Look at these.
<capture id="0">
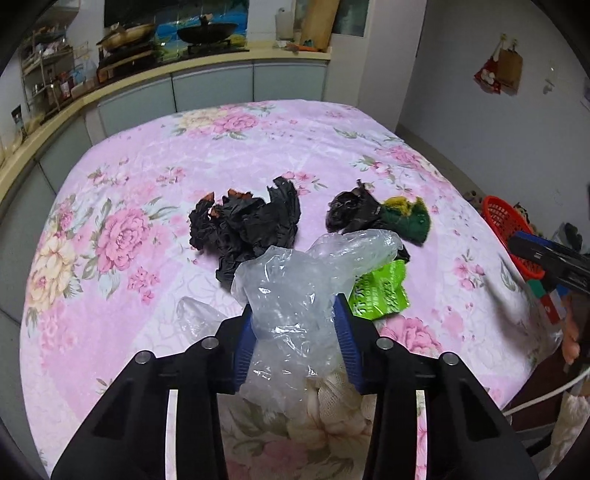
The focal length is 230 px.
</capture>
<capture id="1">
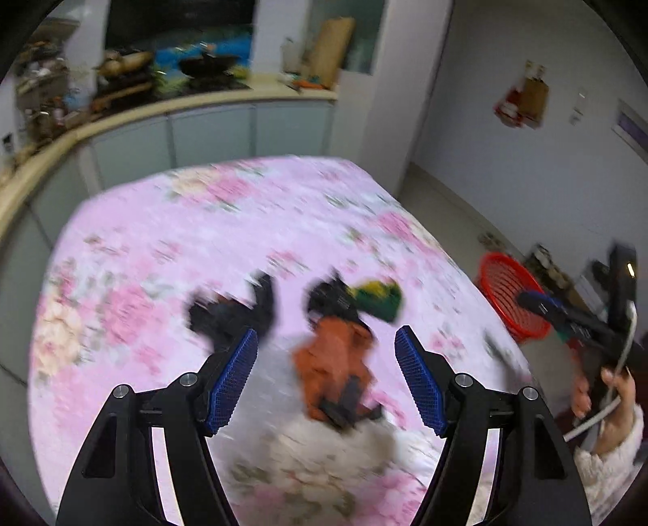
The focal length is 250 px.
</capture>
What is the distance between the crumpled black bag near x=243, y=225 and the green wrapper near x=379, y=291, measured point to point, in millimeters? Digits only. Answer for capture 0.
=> 105
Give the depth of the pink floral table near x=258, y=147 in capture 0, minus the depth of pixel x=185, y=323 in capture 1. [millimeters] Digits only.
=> 69
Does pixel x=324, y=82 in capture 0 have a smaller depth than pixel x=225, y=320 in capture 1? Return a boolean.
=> false
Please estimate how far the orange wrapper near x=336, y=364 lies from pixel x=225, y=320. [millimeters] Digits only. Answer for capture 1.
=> 93
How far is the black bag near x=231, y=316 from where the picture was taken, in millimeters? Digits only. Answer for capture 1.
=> 184
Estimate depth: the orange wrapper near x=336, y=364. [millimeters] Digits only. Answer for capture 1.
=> 158
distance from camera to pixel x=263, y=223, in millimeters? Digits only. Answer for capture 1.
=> 359
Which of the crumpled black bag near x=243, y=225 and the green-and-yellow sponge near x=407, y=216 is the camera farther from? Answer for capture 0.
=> green-and-yellow sponge
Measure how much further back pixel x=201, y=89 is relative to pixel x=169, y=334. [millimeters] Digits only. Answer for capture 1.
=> 604
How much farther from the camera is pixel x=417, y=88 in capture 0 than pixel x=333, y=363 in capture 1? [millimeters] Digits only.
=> 1512
